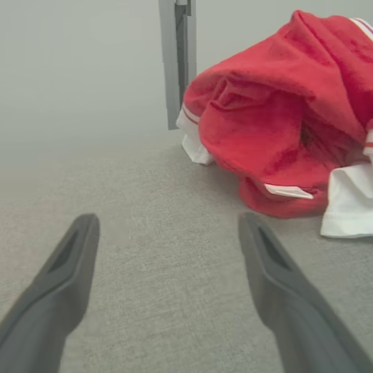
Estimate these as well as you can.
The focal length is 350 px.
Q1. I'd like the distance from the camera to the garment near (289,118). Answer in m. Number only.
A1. 0.256

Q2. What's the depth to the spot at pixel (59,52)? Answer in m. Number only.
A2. 0.623

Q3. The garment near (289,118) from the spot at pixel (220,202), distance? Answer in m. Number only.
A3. 0.085

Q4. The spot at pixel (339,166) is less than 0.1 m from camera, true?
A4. No.

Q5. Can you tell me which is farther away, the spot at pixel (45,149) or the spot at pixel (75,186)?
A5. spot at pixel (45,149)

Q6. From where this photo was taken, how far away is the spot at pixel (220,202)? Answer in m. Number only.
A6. 0.292

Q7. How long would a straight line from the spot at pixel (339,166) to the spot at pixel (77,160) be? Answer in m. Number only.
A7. 0.273

